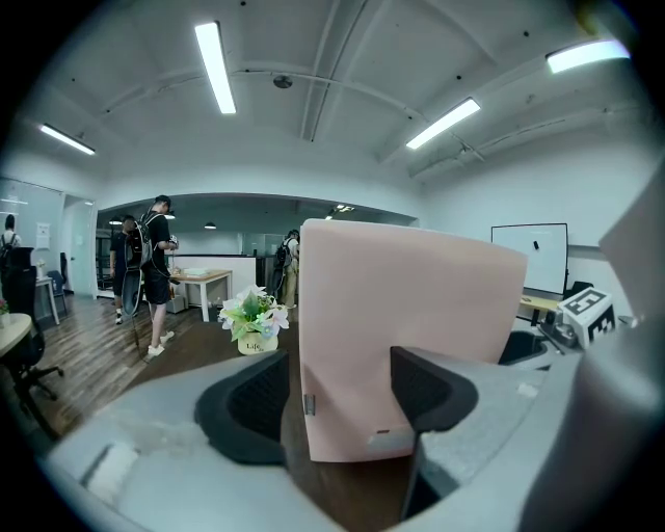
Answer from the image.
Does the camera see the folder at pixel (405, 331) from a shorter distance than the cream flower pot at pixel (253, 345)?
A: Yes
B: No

A

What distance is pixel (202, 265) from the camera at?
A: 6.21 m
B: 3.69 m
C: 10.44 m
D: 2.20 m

D

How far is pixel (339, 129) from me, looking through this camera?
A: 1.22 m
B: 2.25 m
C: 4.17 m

B

